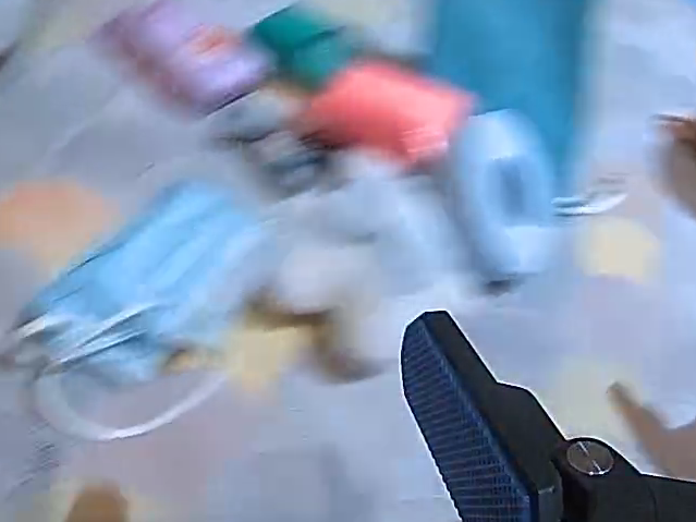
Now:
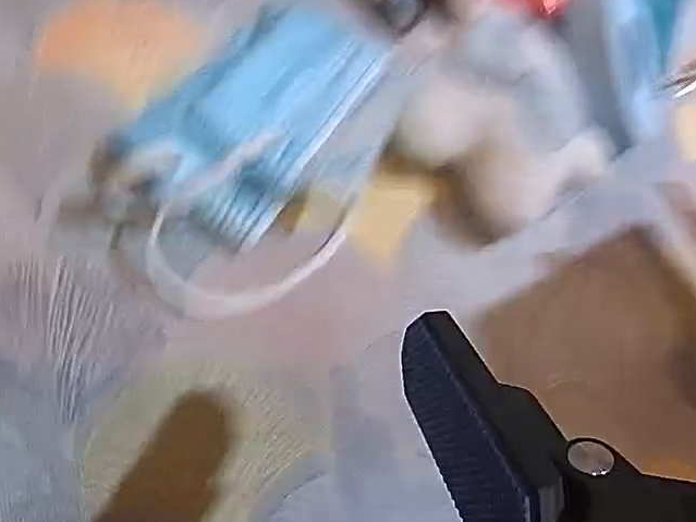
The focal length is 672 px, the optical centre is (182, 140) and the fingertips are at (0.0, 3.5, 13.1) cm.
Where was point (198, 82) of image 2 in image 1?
[103, 254]
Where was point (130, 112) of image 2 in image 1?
[49, 280]
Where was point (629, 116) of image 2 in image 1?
[494, 253]
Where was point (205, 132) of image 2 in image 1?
[100, 298]
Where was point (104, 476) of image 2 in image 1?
out of view
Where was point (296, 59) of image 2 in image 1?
[184, 231]
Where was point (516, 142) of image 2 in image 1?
[372, 290]
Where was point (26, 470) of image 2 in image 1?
out of view
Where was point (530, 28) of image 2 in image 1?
[400, 182]
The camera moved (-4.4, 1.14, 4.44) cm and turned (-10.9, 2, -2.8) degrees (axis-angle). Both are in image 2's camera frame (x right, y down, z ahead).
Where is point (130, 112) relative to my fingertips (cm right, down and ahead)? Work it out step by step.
Match in image 1: (49, 280)
Lens distortion: small
Corrected for the turn = (49, 280) rotated by (10.9, -2, 2.8) degrees = (24, 144)
Disparity in x = 24 - 130 = -106 px
Pixels from centre = 24 - 182 = -158 px
Depth = (focal length × move right - pixels from centre × move ahead) / disparity = (672 × (-4.4) - (-158) × 4.44) / (-106) = (-2956.8 - (-701.52)) / (-106) = -2255.28 / (-106) = 21.3 cm
Right of the camera = (x - centre x) × depth / focal length = (130 - 182) × 21.3 / 672 = -1.6 cm
Down from the camera = (y - centre y) × depth / focal length = (112 - 140) × 21.3 / 672 = -0.9 cm
From the fingertips = (right, down, depth) - fingertips = (-1.6, -0.9, 21.3) - (0.0, 3.5, 13.1) = (-1.6, -4.4, 8.2) cm
Is that point where the fingertips would close? no
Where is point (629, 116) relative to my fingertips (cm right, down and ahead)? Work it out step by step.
Match in image 1: (494, 253)
Lens distortion: too large to triangulate
Estimated depth ≈ 19.4 cm
Right of the camera ≈ 15.4 cm
Down from the camera ≈ -0.8 cm
From the fingertips = (right, down, depth) - fingertips = (15.4, -0.8, 19.4) - (0.0, 3.5, 13.1) = (15.4, -4.3, 6.3) cm
Is that point where the fingertips would close? no
